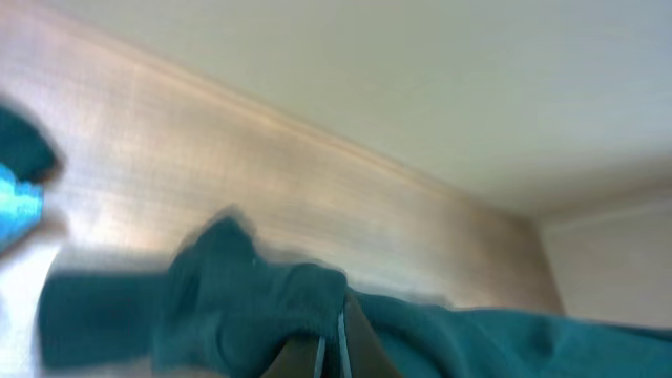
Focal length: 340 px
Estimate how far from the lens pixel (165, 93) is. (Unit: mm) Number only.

557

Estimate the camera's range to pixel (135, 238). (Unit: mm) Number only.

437

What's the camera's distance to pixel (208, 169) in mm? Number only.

538

